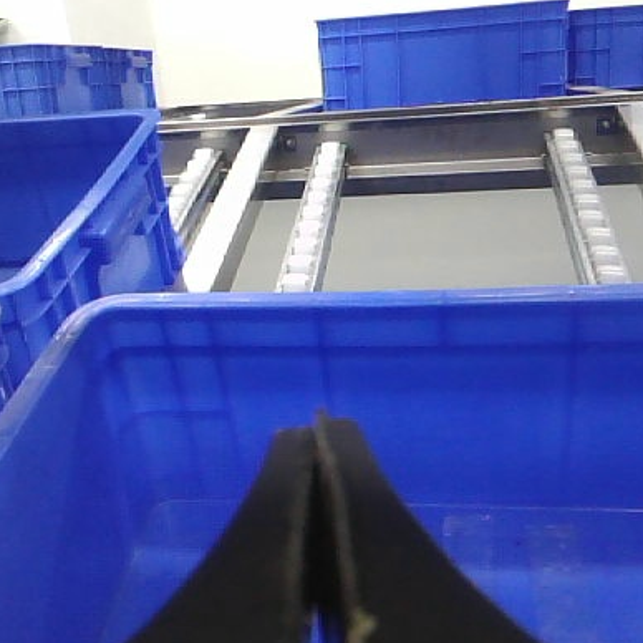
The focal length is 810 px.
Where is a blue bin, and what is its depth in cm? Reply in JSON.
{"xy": [615, 454], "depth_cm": 47.6}
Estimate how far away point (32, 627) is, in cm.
39.3
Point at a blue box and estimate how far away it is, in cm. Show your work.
Location: (494, 50)
Endpoints: (322, 65), (565, 47)
Span in pixels = √((565 − 322)² + (65 − 47)²) = 244 px
Real span ≈ 39.9 cm
Depth = focal length × real span ÷ span in pixels = 810 × 39.9 ÷ 244 = 132.5 cm
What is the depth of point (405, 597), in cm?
7.2
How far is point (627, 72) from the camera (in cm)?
160.1
